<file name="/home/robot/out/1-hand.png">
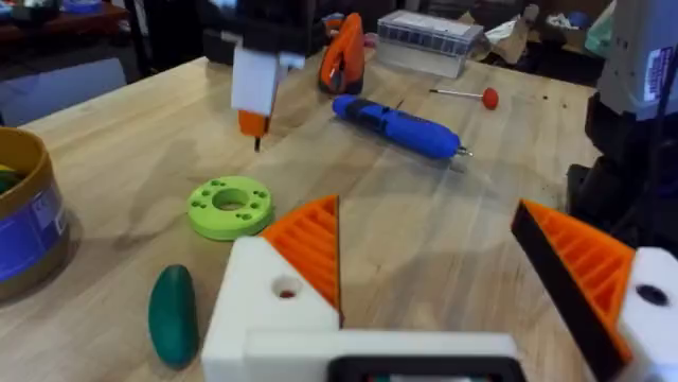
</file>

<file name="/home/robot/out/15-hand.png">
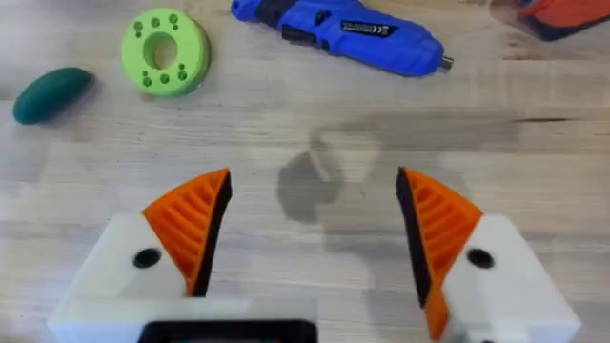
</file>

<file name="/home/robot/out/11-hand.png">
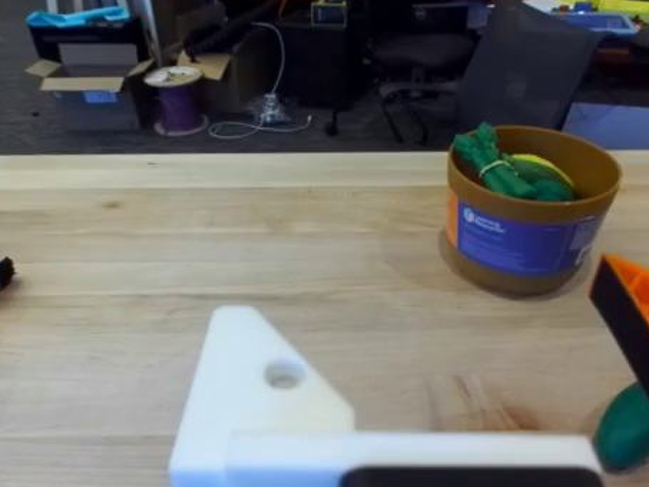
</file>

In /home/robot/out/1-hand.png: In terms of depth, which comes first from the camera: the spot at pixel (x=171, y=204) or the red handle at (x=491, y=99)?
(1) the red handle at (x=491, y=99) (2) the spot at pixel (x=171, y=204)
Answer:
(2) the spot at pixel (x=171, y=204)
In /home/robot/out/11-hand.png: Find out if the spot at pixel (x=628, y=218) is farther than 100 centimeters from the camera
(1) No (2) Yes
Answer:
(1) No
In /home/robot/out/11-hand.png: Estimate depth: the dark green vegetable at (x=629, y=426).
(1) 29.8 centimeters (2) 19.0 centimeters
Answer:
(1) 29.8 centimeters
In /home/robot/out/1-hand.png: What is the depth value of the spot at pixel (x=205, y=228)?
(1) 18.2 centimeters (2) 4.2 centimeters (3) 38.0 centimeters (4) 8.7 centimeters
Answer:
(3) 38.0 centimeters
